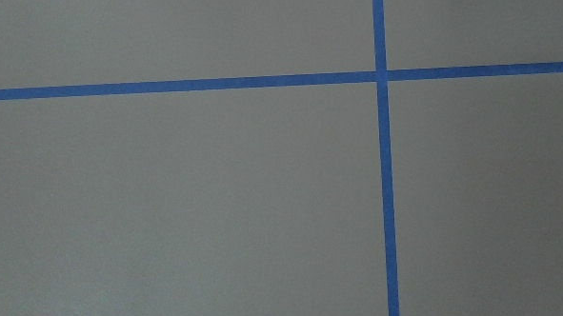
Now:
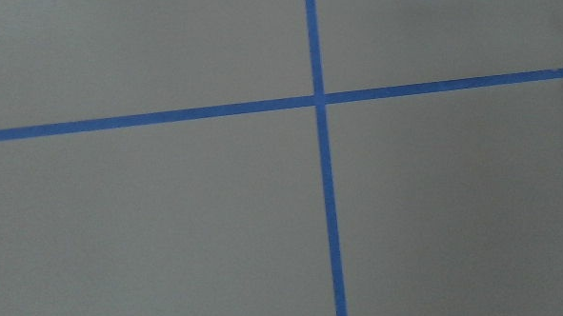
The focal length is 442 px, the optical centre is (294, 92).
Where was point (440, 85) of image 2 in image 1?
[509, 67]
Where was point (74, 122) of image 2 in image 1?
[138, 85]
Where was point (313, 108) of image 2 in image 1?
[375, 83]
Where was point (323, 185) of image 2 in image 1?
[380, 162]
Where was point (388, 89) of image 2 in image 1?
[453, 69]
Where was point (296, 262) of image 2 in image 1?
[348, 236]
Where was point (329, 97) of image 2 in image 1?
[391, 74]
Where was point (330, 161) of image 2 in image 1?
[388, 139]
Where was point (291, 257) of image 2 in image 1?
[344, 231]
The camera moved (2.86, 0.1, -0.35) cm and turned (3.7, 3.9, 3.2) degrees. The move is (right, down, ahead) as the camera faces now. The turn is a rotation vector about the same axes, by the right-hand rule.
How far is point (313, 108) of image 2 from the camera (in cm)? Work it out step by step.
Match in image 1: (375, 83)
Lens distortion: small
With the camera's turn undone = (375, 83) rotated by (-3.7, -3.9, -3.2) degrees = (344, 108)
Shift in x = 344 - 313 = 31 px
Pixels from centre = 344 - 294 = 50 px
Depth = (focal length * move right - pixels from centre * move ahead) / shift = (442 * 2.86 - 50 * (-0.35)) / 31 = (1264.12 - (-17.5)) / 31 = 1281.62 / 31 = 41.3 cm
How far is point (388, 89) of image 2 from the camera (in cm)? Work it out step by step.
Match in image 1: (453, 69)
Lens distortion: small
With the camera's turn undone = (453, 69) rotated by (-3.7, -3.9, -3.2) degrees = (419, 90)
Shift in x = 419 - 388 = 31 px
Pixels from centre = 419 - 294 = 125 px
Depth = (focal length * move right - pixels from centre * move ahead) / shift = (442 * 2.86 - 125 * (-0.35)) / 31 = (1264.12 - (-43.75)) / 31 = 1307.87 / 31 = 42.2 cm
